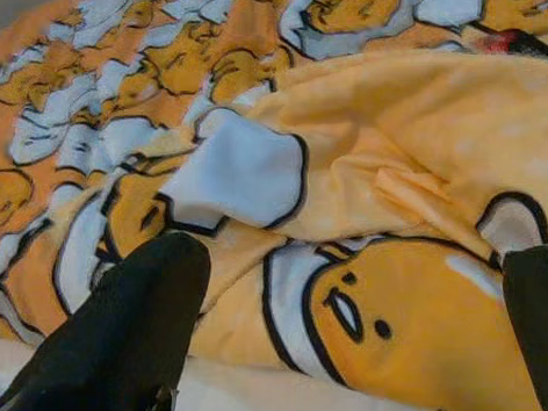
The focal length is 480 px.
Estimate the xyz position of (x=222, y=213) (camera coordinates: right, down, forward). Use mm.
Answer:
(-33, 5, 312)

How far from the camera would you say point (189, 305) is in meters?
0.094

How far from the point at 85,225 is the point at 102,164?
0.585ft

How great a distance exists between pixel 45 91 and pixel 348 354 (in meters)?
0.669

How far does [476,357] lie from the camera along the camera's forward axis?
23.0 cm

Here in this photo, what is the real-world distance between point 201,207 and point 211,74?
10.09 inches

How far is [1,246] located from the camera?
1.665 feet

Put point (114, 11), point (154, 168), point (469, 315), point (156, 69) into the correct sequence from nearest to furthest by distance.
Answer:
point (469, 315), point (154, 168), point (156, 69), point (114, 11)

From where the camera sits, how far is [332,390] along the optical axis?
10.96 inches

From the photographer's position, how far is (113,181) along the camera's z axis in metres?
0.359

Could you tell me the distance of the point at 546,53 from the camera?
14.29 inches

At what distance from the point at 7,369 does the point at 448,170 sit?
1.256 ft

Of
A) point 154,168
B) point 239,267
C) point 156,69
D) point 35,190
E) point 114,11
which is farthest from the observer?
point 114,11

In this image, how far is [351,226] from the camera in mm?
308

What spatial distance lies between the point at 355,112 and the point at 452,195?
10.1 centimetres

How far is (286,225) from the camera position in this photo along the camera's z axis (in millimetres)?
313

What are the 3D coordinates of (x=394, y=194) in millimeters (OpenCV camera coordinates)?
(80, -7, 310)

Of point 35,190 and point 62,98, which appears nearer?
point 35,190

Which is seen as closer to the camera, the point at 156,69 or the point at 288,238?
the point at 288,238

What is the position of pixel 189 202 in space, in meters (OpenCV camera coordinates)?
(-0.053, -0.001, 0.308)

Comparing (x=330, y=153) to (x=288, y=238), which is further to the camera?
(x=330, y=153)

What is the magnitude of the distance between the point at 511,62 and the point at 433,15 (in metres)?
0.233

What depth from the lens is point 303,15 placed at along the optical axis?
1.880 feet
